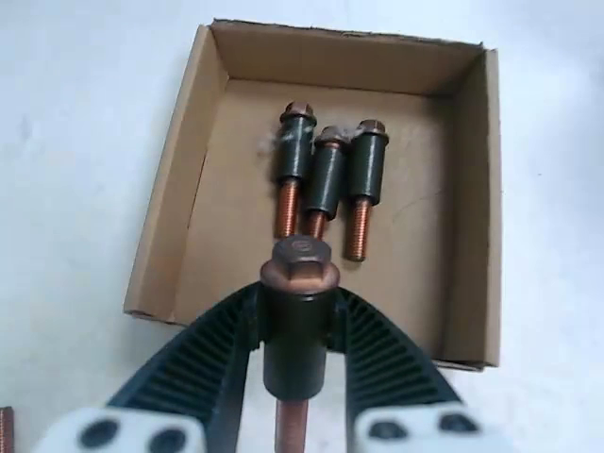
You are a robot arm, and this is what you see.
[request] Straight-line distance, the spot at 13,220 to the spot at 181,96, in mm? Tell me briefly.
[reply] Roughly 124 millimeters in a straight line.
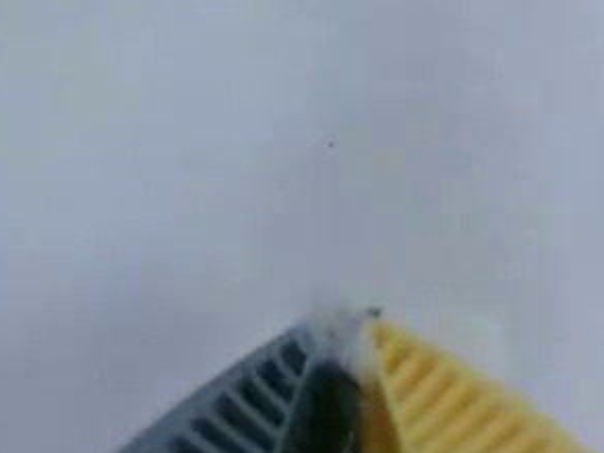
[request] Straight-line distance, the spot at 46,149 to the spot at 199,191, in mm? Tell me briefly.
[reply] Roughly 40 millimeters in a straight line.
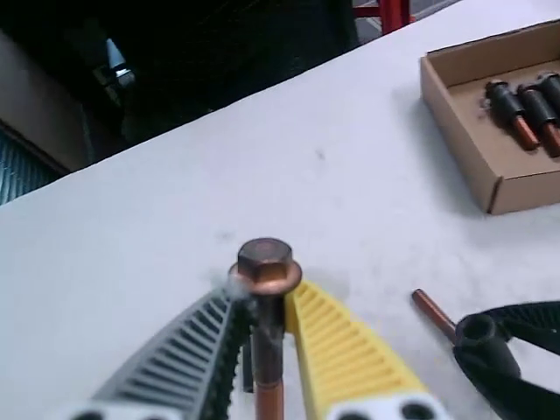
[request] Straight-line distance, the spot at 178,144 to the spot at 163,208, in mm? Tell me briefly.
[reply] Roughly 90 millimeters in a straight line.
